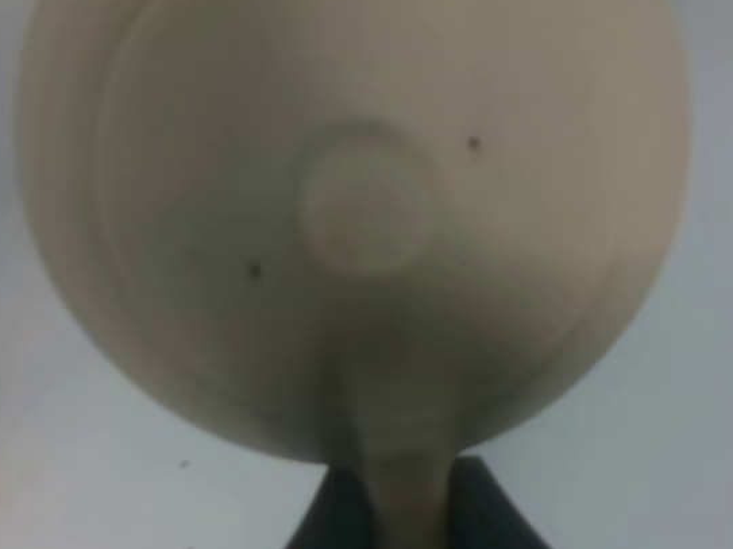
> Estimate the extra distance from the camera to pixel <116, 493> compared with pixel <27, 386>. Report lengths in centimeters. Return JSON.
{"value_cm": 5.9}
> I need to know if pixel <492, 519> is closer than 4.3 centimeters to the camera. Return JSON.
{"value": false}
> Looking at this photo, what's the depth of pixel <33, 275>? Report lengths in centimeters. Return JSON.
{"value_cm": 20.9}
> Distance of pixel <119, 525> from the lens? Report lengths in centimeters. Return JSON.
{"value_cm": 30.1}
> From the camera, how far is pixel <114, 464>? Report lengths in centimeters. Return JSON.
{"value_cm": 27.8}
> the depth at pixel <138, 474>? Report lengths in centimeters. Return JSON.
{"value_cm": 29.1}
